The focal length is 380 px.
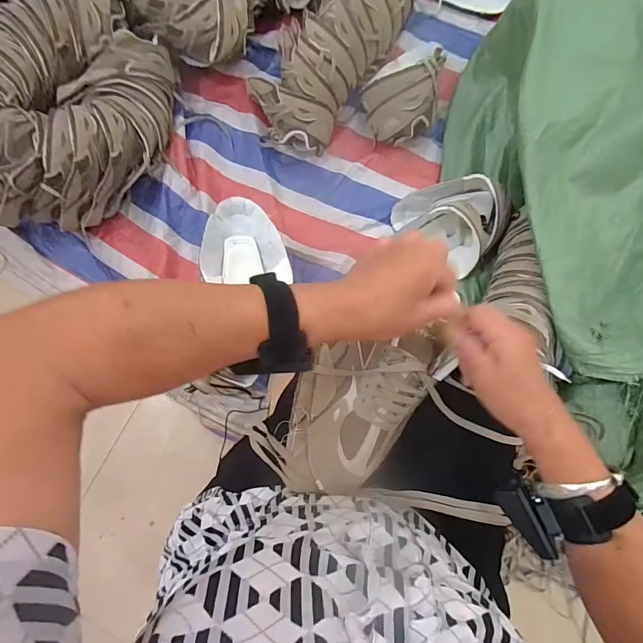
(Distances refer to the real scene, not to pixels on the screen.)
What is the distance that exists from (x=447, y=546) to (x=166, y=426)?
64.8cm

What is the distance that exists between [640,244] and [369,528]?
0.751m

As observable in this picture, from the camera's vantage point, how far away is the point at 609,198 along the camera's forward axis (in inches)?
27.85

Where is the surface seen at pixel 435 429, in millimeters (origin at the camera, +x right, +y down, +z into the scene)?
(180, 176, 585)

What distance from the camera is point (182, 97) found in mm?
952

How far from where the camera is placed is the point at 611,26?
0.694 meters

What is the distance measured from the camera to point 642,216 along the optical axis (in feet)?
2.319

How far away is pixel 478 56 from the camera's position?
870 millimetres

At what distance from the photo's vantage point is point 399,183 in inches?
35.88

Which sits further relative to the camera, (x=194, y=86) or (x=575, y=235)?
(x=194, y=86)

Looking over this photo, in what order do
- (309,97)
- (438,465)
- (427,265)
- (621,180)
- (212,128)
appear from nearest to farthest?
(427,265) → (438,465) → (621,180) → (309,97) → (212,128)

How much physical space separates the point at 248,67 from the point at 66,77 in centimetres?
39.9

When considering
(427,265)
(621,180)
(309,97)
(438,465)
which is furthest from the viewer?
(309,97)

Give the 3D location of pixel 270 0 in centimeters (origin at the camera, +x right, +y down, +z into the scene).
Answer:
(-12.1, -74.3, 96.6)

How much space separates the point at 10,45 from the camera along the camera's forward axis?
0.791m

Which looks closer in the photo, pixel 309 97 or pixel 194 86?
pixel 309 97

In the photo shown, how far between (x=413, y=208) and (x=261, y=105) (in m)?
0.411

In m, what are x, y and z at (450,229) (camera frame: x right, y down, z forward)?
(0.279, -0.192, 0.847)

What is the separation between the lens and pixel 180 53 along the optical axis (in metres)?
0.929

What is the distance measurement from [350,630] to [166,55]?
3.559 ft

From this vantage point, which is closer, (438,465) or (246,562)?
(246,562)

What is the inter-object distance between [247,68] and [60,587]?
3.627ft

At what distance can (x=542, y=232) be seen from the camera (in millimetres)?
696
